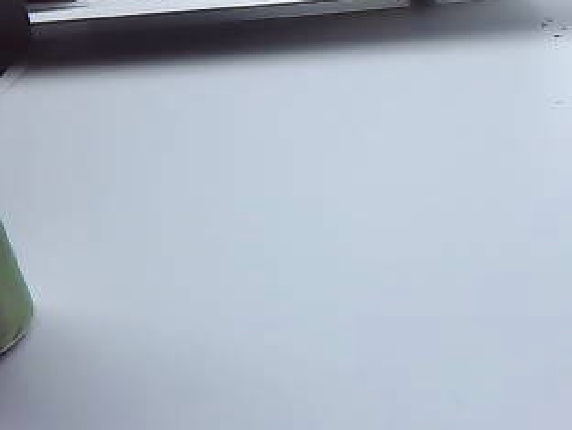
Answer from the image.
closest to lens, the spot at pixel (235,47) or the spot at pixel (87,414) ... The spot at pixel (87,414).
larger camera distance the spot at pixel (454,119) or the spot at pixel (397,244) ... The spot at pixel (454,119).
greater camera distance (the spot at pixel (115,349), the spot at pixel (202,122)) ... The spot at pixel (202,122).
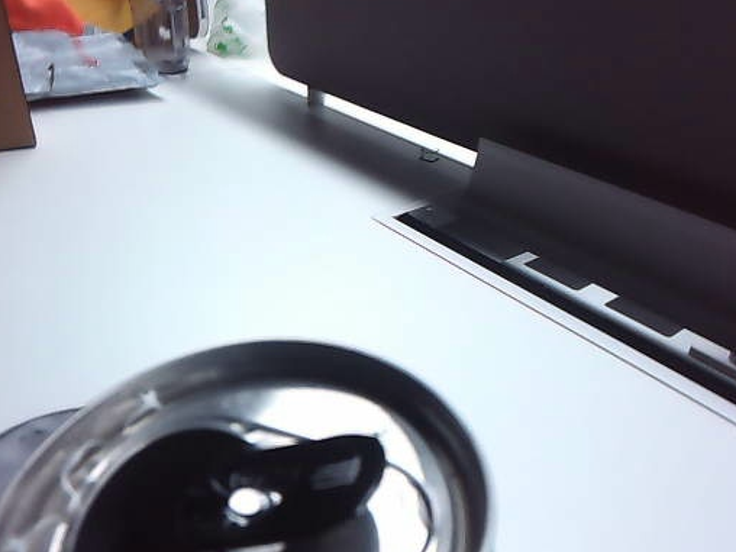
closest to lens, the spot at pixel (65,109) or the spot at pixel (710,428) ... The spot at pixel (710,428).
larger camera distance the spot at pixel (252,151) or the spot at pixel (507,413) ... The spot at pixel (252,151).
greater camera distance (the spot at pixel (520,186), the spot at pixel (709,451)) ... The spot at pixel (520,186).
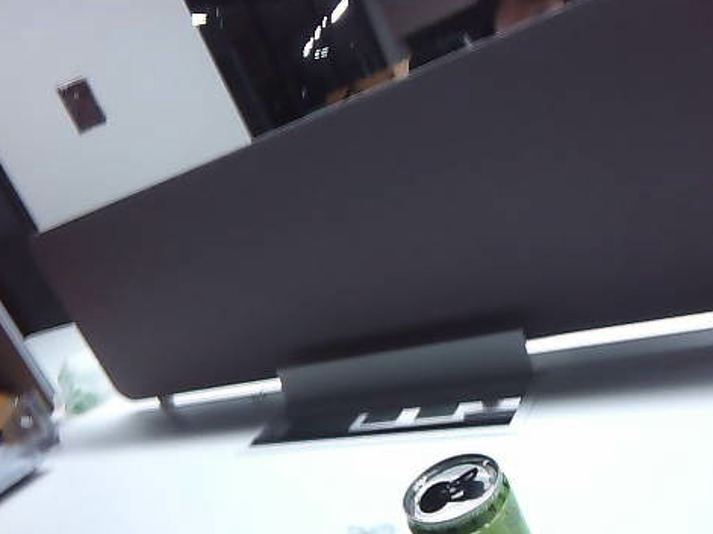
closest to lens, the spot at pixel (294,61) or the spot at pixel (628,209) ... The spot at pixel (628,209).
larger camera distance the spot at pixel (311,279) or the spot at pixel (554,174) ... The spot at pixel (311,279).
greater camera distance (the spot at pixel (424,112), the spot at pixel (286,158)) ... The spot at pixel (286,158).
